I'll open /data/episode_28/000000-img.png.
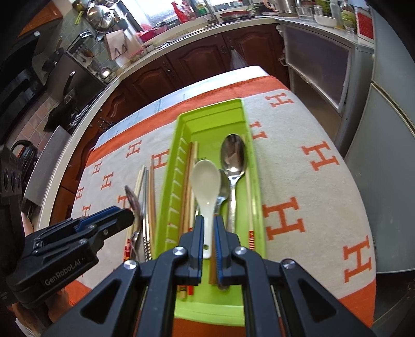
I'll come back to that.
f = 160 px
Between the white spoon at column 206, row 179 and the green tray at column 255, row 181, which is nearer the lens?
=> the green tray
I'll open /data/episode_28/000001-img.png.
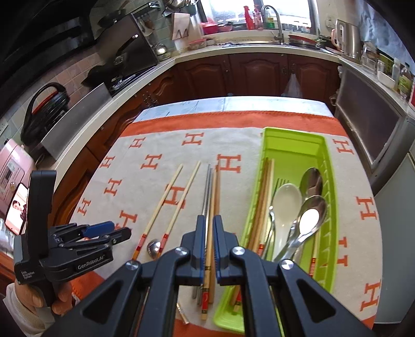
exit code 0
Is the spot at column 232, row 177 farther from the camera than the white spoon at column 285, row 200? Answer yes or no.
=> yes
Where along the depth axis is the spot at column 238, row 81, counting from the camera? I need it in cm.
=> around 87.2 centimeters
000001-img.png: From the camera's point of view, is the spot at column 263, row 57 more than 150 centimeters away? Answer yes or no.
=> no
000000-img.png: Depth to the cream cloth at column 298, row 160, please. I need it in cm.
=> around 19.4 centimeters
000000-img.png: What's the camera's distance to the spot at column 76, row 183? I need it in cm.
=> around 47.8 centimeters
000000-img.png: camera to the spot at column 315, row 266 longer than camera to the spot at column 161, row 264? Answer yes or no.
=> yes
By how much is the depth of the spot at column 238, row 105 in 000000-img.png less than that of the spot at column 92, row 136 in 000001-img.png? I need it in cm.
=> 18.8 centimeters
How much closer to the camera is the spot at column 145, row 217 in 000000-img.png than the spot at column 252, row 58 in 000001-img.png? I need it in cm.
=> 48.1 centimeters
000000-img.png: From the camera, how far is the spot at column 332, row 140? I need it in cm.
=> around 59.1 centimeters
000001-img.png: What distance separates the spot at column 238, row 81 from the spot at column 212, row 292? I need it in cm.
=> around 106.6 centimeters
